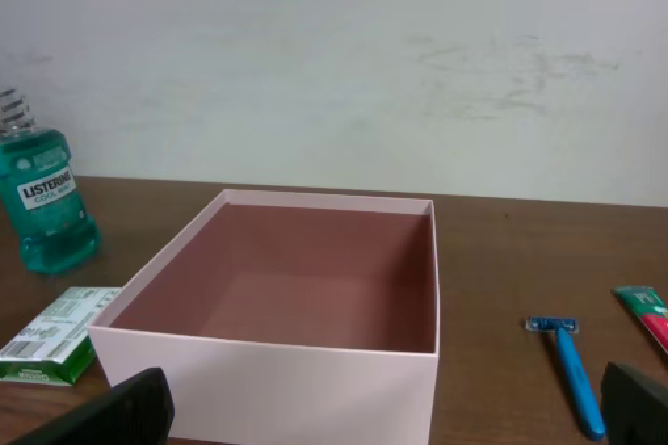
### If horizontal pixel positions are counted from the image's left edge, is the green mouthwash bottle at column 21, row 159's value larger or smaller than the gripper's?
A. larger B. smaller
B

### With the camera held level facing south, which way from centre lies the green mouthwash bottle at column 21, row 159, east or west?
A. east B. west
A

